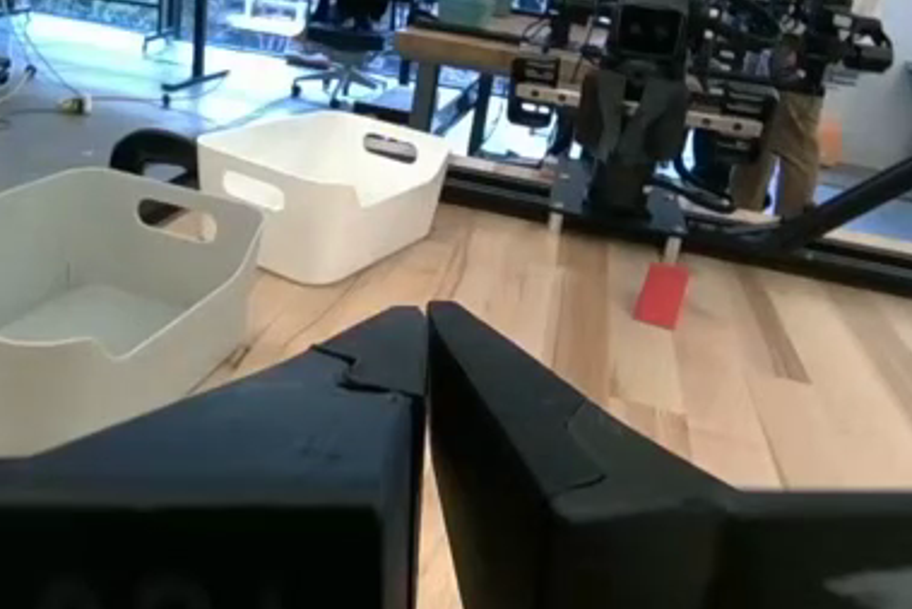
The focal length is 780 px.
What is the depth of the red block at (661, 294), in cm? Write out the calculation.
Physical span ≈ 4.5 cm
Edges: (654, 322), (670, 265)
Apparent span = √((670 − 654)² + (322 − 265)²) = 59 px
Depth = focal length × physical span / apparent span = 780 × 4.5 / 59 = 59.5 cm
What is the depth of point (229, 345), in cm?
44.9
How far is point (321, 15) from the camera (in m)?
3.95
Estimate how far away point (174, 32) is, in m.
4.73
